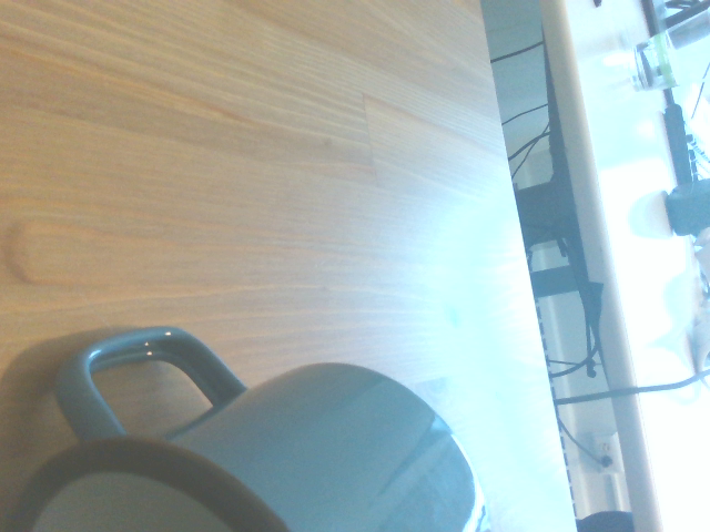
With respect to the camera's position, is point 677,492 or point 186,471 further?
point 677,492

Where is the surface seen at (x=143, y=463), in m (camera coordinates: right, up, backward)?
(-0.036, -0.033, -0.115)

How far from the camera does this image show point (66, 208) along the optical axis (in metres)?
0.177

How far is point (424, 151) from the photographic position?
36.2 centimetres

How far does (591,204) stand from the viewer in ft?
1.955

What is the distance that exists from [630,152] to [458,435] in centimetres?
52.5

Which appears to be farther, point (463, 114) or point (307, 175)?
point (463, 114)

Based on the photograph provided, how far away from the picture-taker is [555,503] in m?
0.417

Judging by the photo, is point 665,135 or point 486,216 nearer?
point 486,216

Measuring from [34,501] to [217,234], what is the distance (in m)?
0.108

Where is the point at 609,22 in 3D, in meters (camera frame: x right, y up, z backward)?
(0.294, 0.288, -0.774)

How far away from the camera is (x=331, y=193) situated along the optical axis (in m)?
0.280

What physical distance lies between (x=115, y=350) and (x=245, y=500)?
0.249ft

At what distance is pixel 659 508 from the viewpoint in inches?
22.77

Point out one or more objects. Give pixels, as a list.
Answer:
- mug [333,443]

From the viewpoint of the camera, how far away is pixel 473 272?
0.383 meters

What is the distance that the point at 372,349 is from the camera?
283 mm

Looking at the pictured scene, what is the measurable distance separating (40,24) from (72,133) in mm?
30
